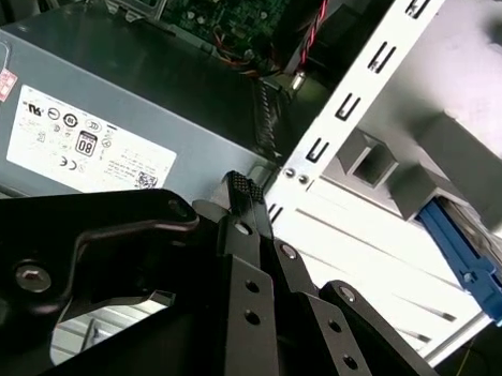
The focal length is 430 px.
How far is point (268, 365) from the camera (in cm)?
7.3
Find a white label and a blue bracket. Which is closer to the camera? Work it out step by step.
White label: pixel (59, 141), depth ≈ 20.8 cm
Blue bracket: pixel (472, 268), depth ≈ 27.5 cm
Compare the depths: 20.8 < 27.5
Closer: white label
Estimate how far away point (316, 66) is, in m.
0.181
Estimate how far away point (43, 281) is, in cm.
7.2
